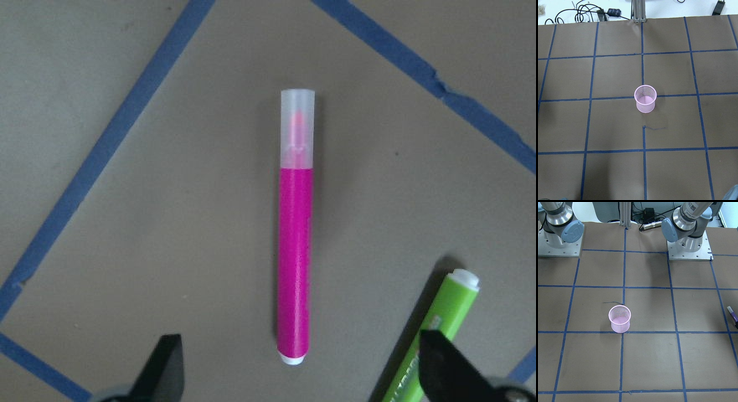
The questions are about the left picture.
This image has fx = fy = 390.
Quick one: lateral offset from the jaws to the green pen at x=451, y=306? 7.4 centimeters right
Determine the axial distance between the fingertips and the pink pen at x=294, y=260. 2.8 centimeters
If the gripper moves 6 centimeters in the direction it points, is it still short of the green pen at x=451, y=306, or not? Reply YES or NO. NO
